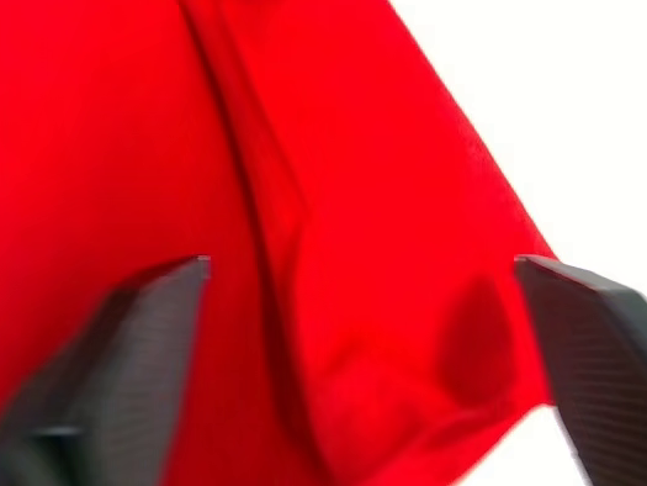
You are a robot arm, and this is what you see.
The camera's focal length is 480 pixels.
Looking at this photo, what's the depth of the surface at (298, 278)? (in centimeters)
It's 10.4cm away.

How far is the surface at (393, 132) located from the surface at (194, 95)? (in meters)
I get 0.054m.

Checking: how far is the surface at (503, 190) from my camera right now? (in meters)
Looks like 0.116m.

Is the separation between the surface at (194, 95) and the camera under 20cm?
Yes.

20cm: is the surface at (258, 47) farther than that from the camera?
No.

